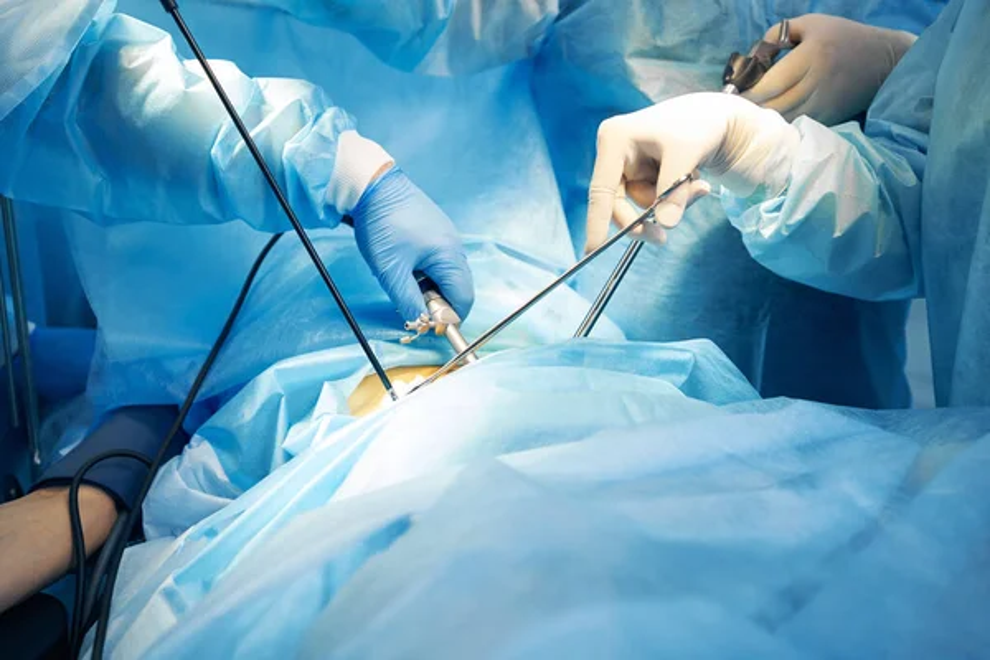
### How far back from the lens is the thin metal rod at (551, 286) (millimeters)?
714mm

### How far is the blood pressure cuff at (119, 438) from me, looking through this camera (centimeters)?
75.8cm

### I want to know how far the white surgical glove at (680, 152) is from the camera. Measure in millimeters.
735mm

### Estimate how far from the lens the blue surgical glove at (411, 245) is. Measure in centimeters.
76.9cm

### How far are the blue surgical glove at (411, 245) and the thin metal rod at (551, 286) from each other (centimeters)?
11.6cm

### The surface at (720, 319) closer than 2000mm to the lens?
Yes

